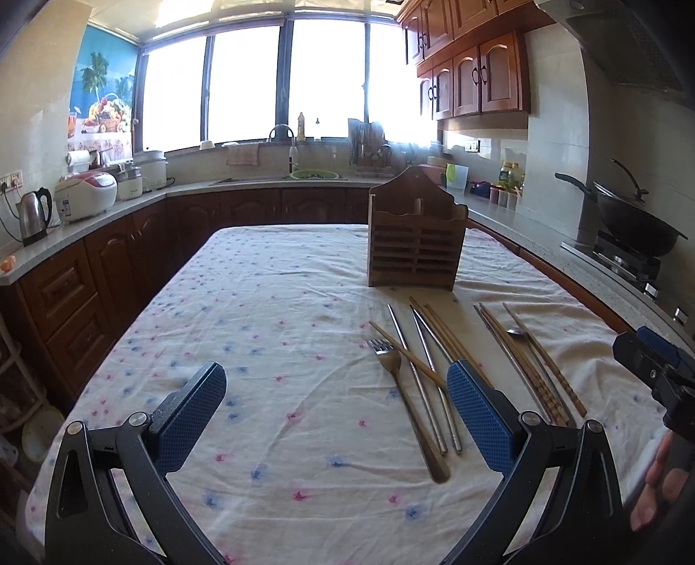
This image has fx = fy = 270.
The distance from the camera to the fork located at <406, 404> is 21.1 cm.
The distance from the camera to the spoon located at <517, 334> is 29.6 cm.
The distance from the camera to pixel <517, 192> is 92.6 cm.
